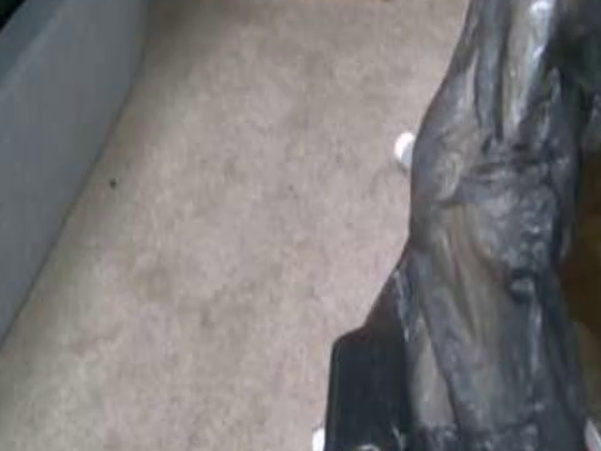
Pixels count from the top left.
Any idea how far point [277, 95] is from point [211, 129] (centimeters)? 11.4 cm
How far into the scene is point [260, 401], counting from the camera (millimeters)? 651 mm
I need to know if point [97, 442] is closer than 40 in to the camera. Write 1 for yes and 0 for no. 1
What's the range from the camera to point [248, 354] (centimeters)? 68.9 cm
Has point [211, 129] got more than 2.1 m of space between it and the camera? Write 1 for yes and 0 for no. 0
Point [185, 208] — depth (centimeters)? 84.1 cm
